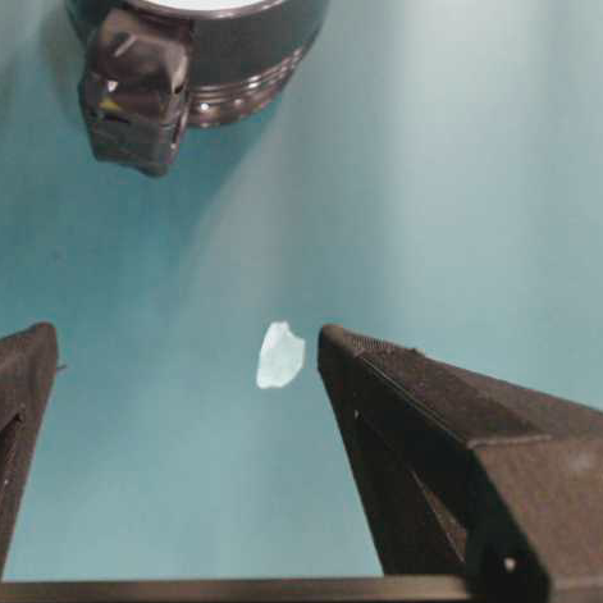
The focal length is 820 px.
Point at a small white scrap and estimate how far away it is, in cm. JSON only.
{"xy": [281, 352], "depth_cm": 22.4}
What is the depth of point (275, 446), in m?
0.219
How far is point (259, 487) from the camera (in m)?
0.217
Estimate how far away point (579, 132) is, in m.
0.239
